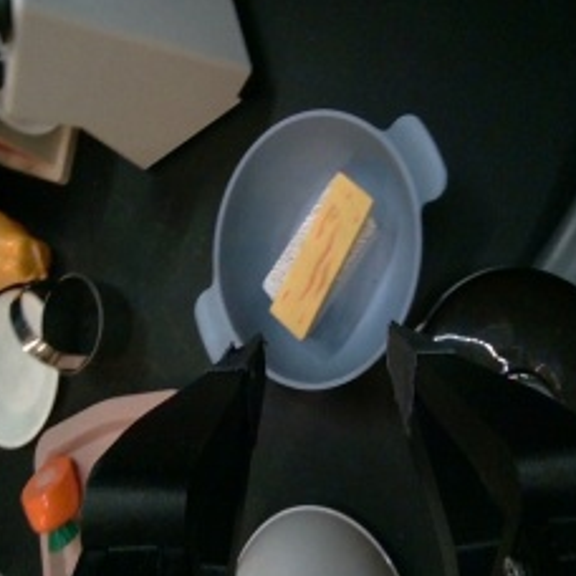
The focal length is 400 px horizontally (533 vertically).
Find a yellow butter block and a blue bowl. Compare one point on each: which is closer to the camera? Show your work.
Yellow butter block: pixel (324, 253), depth ≈ 23.5 cm
Blue bowl: pixel (256, 221), depth ≈ 26.0 cm
Comparison: 23.5 < 26.0
Closer: yellow butter block
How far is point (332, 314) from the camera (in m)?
0.27
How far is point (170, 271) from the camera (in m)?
0.31
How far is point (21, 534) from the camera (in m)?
0.34
